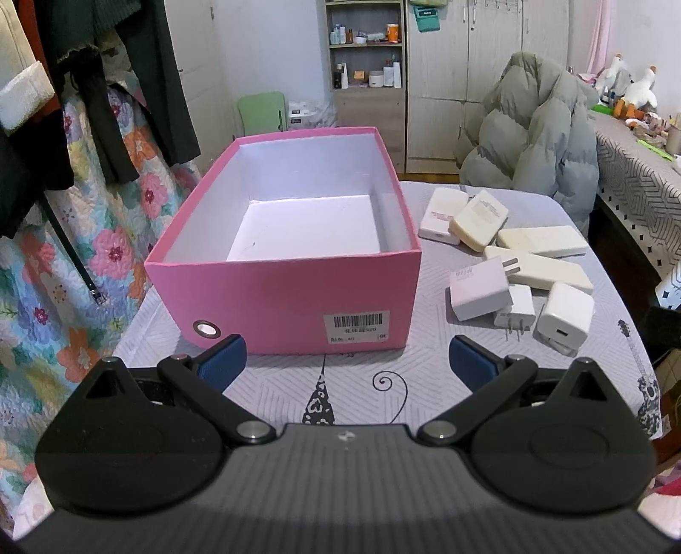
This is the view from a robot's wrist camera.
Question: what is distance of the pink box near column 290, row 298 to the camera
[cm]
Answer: 22.6 cm, roughly.

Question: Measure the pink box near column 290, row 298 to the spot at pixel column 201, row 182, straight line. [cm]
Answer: That's roughly 18.4 cm.

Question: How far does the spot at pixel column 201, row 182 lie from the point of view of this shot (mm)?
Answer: About 313 mm from the camera.

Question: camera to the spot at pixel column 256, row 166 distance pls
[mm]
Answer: I'd say 455 mm.

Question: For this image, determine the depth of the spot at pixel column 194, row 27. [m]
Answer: It's roughly 1.458 m from the lens.

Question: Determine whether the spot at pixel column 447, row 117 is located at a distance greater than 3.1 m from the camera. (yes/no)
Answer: no

